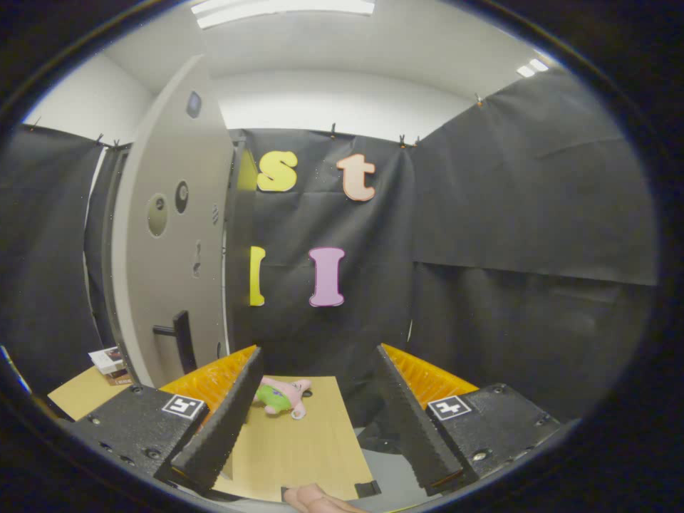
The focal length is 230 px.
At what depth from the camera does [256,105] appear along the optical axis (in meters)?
1.190

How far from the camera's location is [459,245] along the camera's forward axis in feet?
2.781

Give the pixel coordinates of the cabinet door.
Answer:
(174, 236)

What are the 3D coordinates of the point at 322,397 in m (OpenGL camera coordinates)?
(-0.061, -0.634, -0.756)

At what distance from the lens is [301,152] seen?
1103mm

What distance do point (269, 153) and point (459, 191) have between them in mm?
923

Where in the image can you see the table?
[310,449]

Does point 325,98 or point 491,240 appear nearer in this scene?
point 491,240

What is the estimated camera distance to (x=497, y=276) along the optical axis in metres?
0.665

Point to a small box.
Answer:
(107, 359)

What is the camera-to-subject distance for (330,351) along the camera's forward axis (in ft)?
3.667

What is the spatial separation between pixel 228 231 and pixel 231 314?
23.3 centimetres

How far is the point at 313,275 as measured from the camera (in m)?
1.105

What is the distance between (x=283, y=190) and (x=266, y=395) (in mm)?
1037

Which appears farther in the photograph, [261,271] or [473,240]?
[261,271]

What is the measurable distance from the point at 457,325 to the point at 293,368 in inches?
33.35

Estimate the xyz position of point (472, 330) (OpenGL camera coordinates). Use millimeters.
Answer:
(502, -310, -741)

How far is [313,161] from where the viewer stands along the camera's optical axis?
112.2 centimetres

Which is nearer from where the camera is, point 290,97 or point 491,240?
point 491,240

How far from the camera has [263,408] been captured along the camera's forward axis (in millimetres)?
635
